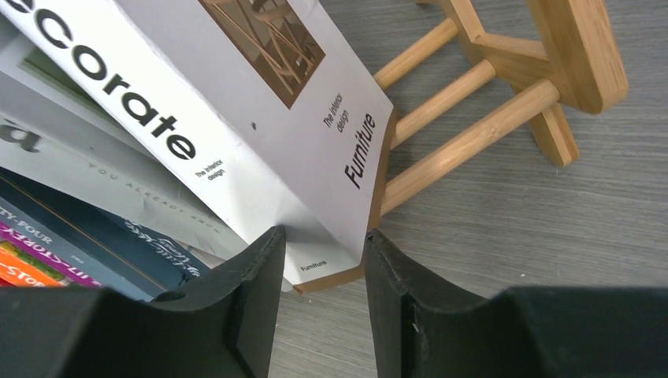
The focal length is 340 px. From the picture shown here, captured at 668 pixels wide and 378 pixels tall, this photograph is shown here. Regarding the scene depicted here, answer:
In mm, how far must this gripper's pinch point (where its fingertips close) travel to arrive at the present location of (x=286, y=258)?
24

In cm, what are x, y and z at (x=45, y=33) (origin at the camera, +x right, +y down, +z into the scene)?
(-9.1, -5.1, 10.8)

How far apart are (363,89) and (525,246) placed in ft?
0.548

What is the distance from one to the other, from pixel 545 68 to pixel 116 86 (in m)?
0.198

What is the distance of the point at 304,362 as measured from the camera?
0.306 metres

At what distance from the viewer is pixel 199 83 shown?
0.396 feet

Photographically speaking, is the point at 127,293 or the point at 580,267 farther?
the point at 580,267

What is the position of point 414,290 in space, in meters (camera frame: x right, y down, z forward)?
(0.020, 0.023, 0.080)

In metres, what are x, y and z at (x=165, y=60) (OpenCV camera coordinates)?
(-0.055, -0.045, 0.113)

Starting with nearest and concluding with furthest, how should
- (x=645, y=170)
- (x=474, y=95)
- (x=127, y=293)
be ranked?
(x=127, y=293) → (x=645, y=170) → (x=474, y=95)

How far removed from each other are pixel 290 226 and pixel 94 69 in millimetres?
91

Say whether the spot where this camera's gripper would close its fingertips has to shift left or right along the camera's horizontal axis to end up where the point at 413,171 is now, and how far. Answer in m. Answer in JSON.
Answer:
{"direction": "right", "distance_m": 0.052}

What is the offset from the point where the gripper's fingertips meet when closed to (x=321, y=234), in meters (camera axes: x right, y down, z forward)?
(-0.001, 0.000, 0.003)

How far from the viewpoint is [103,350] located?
3.6 cm

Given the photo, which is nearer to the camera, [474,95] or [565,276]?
[565,276]

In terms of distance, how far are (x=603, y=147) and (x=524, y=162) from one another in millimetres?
52

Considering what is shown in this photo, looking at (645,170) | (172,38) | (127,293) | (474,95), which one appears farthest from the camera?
(474,95)

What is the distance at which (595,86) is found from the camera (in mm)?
148

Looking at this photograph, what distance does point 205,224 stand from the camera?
17.0 centimetres

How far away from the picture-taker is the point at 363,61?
0.326 m

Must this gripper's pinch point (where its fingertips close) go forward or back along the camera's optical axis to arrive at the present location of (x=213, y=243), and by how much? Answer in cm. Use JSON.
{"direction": "forward", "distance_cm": 2.9}

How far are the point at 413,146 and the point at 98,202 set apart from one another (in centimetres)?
23.3

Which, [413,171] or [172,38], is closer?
[172,38]

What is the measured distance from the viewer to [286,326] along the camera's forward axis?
0.317 m

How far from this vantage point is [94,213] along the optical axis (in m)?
0.171

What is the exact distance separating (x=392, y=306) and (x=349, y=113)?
5.64 inches

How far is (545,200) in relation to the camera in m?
0.252
